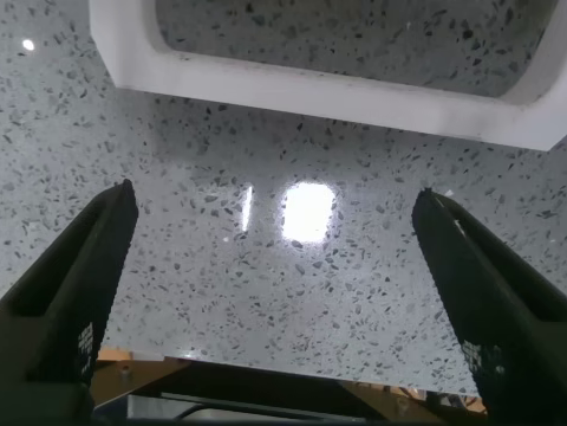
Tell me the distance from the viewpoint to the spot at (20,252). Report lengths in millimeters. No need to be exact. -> 171 mm
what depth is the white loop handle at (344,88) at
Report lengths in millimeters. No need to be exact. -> 114 mm
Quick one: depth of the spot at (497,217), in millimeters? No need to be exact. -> 171 mm
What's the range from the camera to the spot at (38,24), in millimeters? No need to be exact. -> 133 mm
